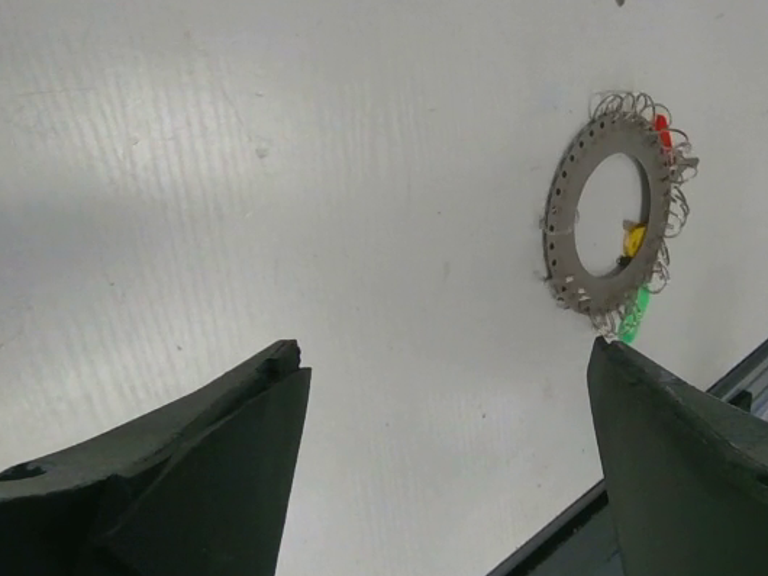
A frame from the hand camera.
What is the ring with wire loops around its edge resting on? The ring is resting on a pale, flat surface.
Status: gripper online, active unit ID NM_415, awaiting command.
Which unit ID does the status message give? NM_415
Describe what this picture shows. Two dark gripper fingers reach in over a pale surface where a flat grey ring lies, edged with small holes and wire loops and with red, yellow and green bits on it.
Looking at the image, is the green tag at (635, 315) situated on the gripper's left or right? Right
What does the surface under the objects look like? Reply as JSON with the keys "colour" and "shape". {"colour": "off-white", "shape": "flat"}
